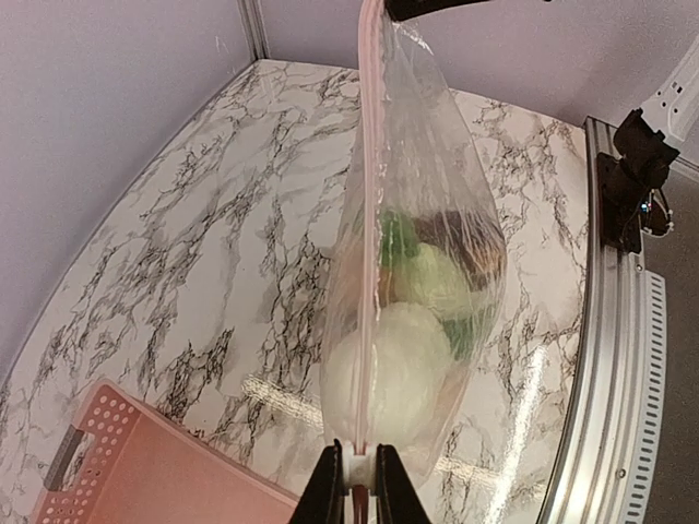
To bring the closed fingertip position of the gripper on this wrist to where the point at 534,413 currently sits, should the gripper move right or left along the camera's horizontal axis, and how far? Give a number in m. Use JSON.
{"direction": "right", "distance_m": 0.185}

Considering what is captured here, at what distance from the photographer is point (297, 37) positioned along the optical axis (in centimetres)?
68.5

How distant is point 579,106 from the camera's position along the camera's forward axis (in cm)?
57.0

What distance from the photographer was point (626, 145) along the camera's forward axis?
0.378 metres

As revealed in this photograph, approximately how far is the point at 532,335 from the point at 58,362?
0.613 meters

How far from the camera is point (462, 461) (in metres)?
0.318

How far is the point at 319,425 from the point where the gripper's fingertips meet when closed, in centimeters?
27.5

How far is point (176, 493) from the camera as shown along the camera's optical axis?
306 millimetres

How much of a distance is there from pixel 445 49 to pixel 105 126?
614mm

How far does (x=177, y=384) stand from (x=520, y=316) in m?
0.398

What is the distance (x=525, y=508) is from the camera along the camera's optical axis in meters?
0.286

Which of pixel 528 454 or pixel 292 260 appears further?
pixel 292 260

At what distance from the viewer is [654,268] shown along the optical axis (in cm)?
40.9

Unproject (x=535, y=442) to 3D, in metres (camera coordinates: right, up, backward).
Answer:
(0.184, -0.178, -0.319)

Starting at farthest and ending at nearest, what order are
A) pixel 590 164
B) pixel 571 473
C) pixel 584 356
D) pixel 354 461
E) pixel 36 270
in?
1. pixel 590 164
2. pixel 36 270
3. pixel 584 356
4. pixel 571 473
5. pixel 354 461

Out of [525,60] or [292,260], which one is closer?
[292,260]

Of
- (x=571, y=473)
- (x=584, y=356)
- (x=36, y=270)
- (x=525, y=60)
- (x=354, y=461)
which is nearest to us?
(x=354, y=461)

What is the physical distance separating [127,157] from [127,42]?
0.201 meters

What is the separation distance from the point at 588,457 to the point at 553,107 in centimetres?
60.7

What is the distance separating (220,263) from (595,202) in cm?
54.4

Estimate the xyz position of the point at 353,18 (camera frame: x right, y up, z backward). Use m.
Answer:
(-0.006, 0.490, -0.606)

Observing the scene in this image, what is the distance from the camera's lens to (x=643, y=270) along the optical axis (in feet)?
1.340

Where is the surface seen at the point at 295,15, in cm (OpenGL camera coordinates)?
(-12.7, 53.0, -64.0)

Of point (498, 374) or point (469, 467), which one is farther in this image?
point (498, 374)

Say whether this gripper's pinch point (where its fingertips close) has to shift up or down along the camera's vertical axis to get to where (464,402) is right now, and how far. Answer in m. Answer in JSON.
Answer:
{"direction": "down", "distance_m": 0.082}

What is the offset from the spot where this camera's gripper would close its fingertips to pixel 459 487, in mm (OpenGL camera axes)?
(99, -158, -212)

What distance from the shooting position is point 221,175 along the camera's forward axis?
532 millimetres
